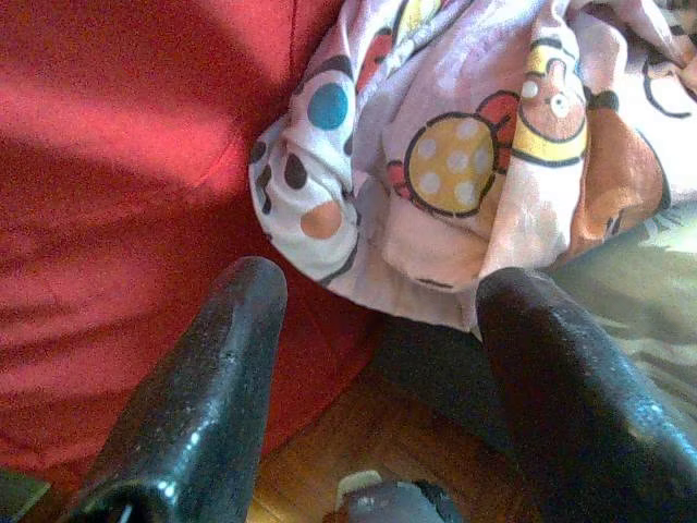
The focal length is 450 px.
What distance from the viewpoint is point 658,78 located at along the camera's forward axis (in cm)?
26.5

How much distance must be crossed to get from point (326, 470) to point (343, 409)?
81mm

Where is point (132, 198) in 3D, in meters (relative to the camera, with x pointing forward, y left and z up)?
(0.207, 0.103, 0.029)

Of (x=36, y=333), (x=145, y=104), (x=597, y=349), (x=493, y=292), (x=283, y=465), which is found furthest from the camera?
(x=283, y=465)

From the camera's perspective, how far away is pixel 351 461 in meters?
0.577

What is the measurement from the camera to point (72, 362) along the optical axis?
0.247 meters

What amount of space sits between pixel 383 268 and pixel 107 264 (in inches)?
6.43

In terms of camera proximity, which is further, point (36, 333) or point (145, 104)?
point (36, 333)

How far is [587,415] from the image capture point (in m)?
0.061

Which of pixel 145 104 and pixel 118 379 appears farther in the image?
pixel 118 379

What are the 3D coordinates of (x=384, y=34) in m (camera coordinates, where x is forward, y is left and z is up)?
(0.271, -0.022, 0.140)

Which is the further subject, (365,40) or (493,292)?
(365,40)

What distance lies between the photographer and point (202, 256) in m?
0.270

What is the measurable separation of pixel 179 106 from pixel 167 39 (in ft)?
0.101

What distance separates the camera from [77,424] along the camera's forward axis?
0.930 feet

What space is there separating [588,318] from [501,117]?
20.0cm

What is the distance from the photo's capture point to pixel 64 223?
190 mm

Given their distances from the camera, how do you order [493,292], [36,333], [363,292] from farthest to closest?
[363,292] > [36,333] > [493,292]

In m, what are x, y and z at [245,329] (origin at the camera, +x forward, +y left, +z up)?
(0.072, 0.017, -0.011)

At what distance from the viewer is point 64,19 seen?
0.137 meters

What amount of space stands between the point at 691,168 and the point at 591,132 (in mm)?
58

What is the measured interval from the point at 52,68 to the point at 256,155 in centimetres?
12.2

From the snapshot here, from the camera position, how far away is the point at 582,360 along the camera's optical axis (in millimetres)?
65
